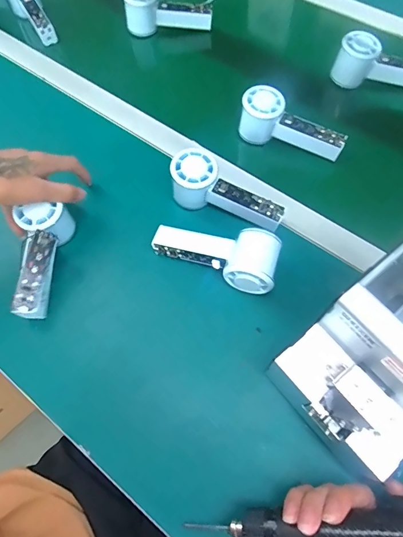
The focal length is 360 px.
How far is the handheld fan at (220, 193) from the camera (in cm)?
46.8
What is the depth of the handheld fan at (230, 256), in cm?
43.9
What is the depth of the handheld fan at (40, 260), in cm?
42.9
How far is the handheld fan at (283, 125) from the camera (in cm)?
50.9
